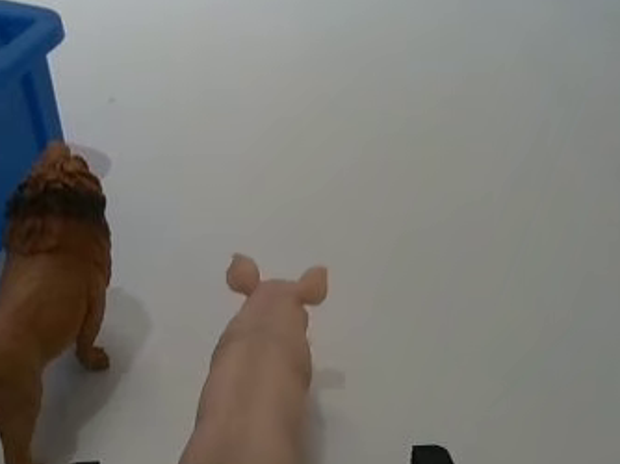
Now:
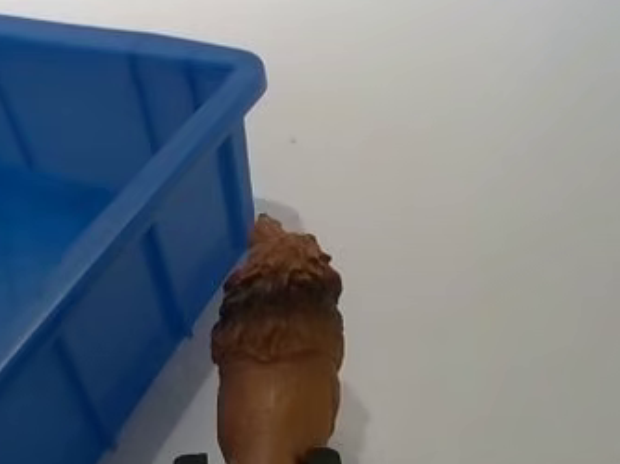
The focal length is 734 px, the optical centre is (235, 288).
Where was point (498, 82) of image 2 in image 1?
[292, 55]
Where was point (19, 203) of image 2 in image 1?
out of view
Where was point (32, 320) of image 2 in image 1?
out of view
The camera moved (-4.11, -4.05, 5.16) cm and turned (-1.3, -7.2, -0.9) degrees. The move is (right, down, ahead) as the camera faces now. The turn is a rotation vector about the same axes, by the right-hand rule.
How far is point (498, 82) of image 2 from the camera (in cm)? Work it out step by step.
Same point in image 1: (292, 55)
Lens distortion: small
Without the rotation = (292, 55) rotated by (1.3, 7.2, 0.9) degrees = (391, 34)
Parallax in x = 391 - 498 = -107 px
Pixels from centre = 391 - 235 = 156 px
Depth = (focal length · move right - pixels from centre · move ahead) / parallax = (734 · (-4.11) - 156 · 5.16) / (-107) = (-3016.74 - 804.96) / (-107) = -3821.7 / (-107) = 35.7 cm
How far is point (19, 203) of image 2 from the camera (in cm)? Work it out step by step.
Same point in image 1: out of view, so can't triangulate
Estimated depth ≈ 32.0 cm
